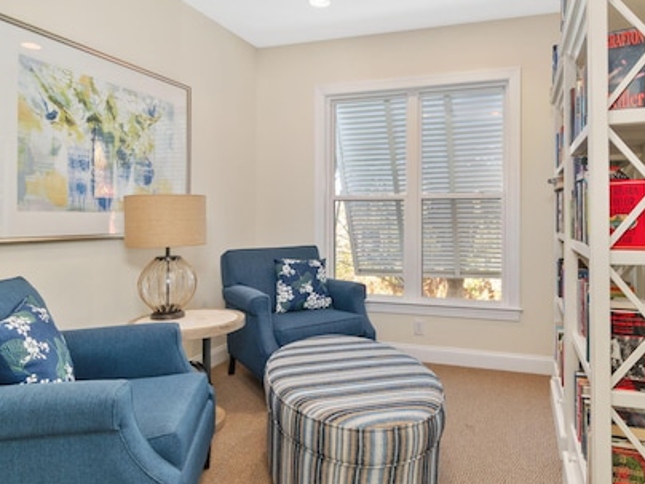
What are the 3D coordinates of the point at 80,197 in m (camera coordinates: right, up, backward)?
(-1.25, 0.25, -2.50)

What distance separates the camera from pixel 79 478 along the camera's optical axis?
4.58 feet

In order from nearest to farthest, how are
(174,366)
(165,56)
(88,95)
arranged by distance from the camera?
1. (174,366)
2. (88,95)
3. (165,56)

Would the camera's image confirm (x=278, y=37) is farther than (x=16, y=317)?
Yes

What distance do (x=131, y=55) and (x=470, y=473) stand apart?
2925 mm

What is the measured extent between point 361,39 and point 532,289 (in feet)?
7.85

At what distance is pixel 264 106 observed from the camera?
12.7 feet

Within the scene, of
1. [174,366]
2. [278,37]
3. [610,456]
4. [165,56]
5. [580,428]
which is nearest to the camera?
[610,456]

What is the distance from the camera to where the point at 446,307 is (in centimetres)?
334

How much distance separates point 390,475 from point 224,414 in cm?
128

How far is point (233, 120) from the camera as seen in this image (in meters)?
3.66

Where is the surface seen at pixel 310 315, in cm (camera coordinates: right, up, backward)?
(-5, -48, -300)

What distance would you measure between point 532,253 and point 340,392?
201cm

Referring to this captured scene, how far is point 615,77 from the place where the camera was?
1203 millimetres

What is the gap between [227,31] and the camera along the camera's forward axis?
11.5 ft

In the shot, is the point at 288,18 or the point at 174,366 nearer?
the point at 174,366

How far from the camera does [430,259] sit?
136 inches

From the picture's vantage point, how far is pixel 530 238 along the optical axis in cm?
302

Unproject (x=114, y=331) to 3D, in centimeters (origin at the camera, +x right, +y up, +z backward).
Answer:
(-87, -37, -206)

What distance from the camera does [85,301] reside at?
2567 millimetres

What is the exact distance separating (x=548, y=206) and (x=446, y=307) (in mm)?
1076

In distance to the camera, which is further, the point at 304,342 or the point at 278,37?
the point at 278,37

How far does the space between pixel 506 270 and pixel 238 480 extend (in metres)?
2.20
